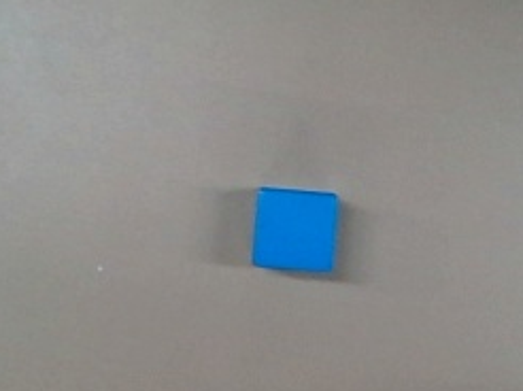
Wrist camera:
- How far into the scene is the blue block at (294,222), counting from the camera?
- 51.6 centimeters
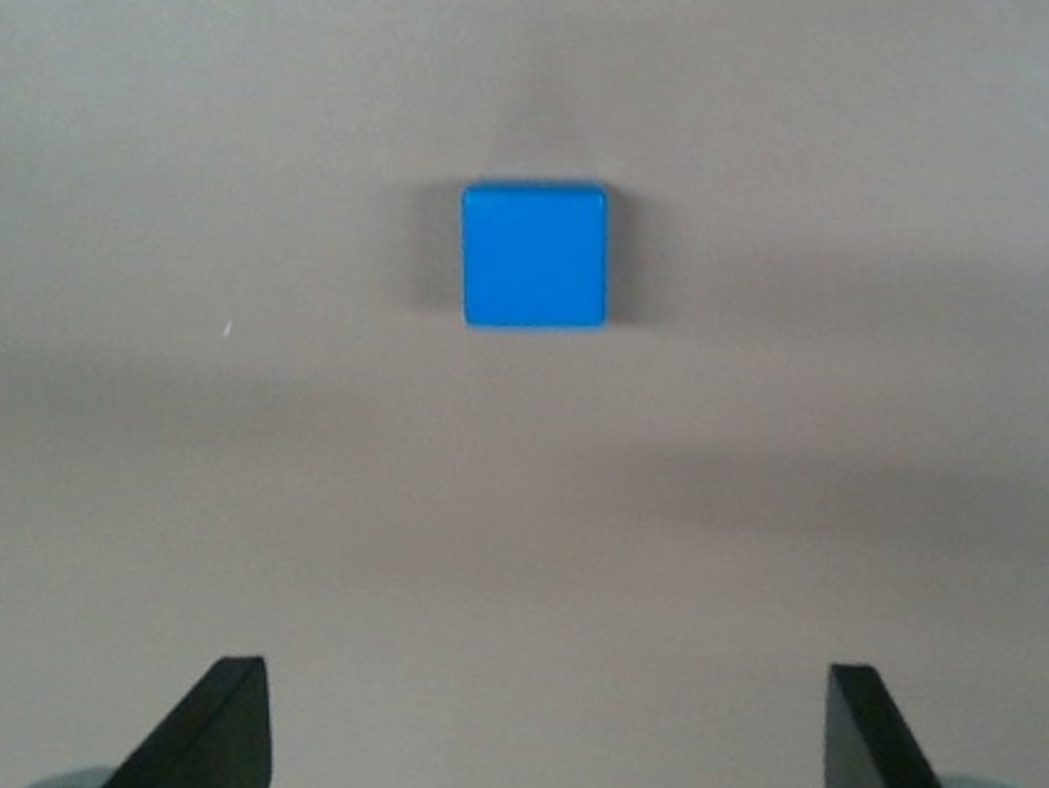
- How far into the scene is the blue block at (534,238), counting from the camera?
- 33.7 centimeters
